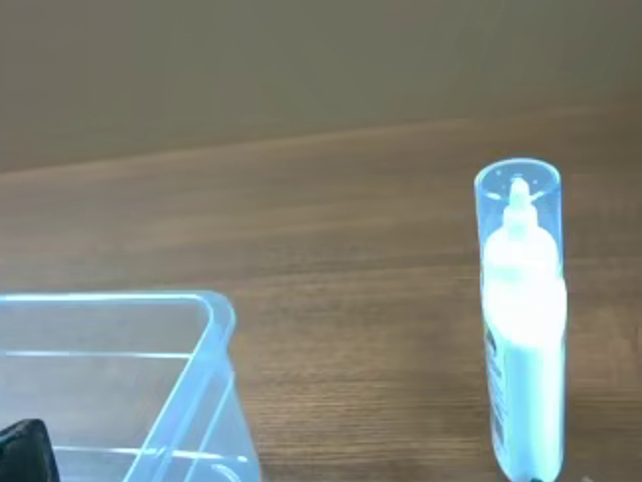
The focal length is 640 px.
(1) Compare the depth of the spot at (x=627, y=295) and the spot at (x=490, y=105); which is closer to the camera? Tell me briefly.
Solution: The spot at (x=627, y=295), I think.
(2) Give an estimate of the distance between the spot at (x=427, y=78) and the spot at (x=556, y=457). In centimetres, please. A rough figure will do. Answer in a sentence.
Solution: The distance is about 39 centimetres.
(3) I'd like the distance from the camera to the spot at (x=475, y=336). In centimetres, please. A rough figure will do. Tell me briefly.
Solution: Maybe 35 centimetres.
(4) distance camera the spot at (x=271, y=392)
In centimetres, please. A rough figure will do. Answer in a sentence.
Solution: The spot at (x=271, y=392) sits about 35 centimetres away.
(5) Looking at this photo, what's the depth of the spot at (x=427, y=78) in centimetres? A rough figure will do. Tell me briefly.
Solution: 57 centimetres, roughly.
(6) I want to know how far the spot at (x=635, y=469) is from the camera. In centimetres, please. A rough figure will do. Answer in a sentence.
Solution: The camera is 27 centimetres from the spot at (x=635, y=469).
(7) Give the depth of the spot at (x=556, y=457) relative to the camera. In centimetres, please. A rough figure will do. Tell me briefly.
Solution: 26 centimetres or so.
